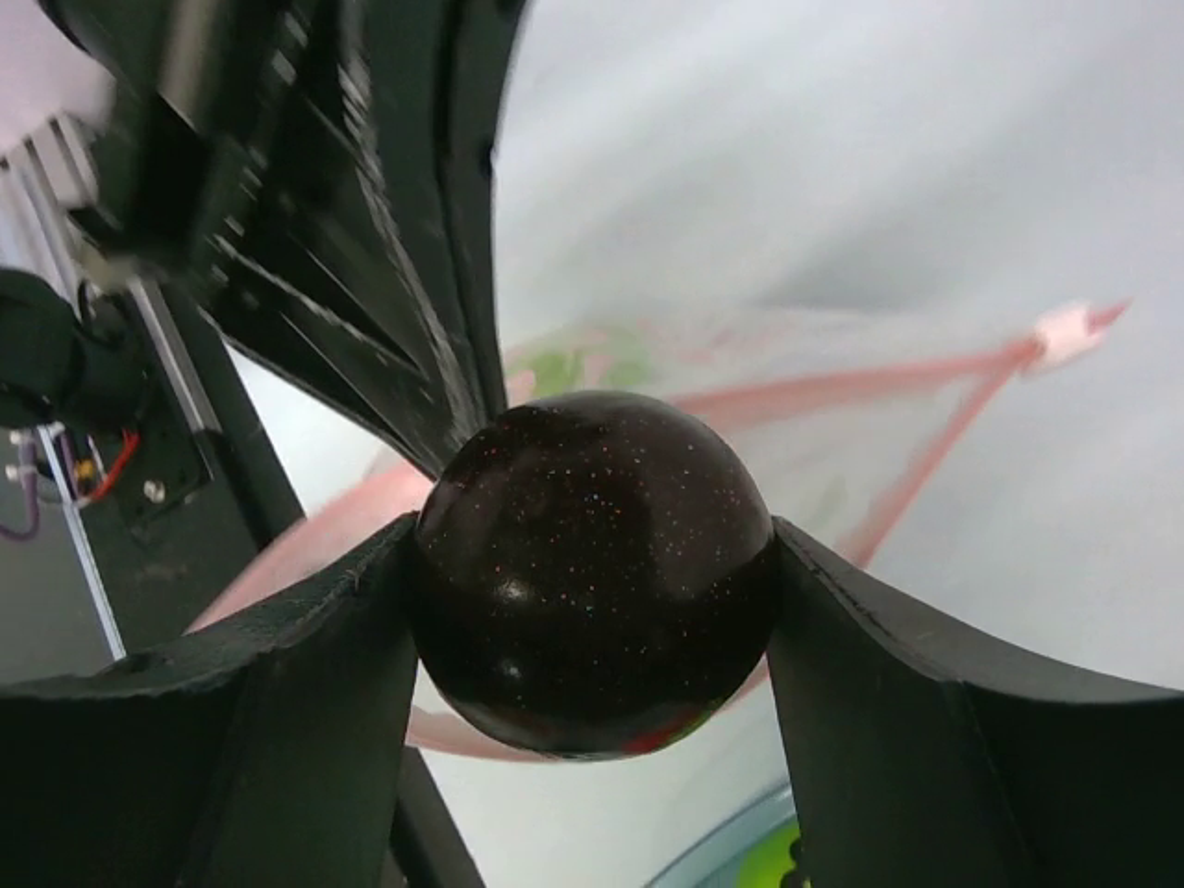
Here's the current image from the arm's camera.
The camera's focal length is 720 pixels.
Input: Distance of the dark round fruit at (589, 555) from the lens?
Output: I'd say 113 millimeters.
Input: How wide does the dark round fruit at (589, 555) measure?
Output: About 62 millimeters, judging by the image.
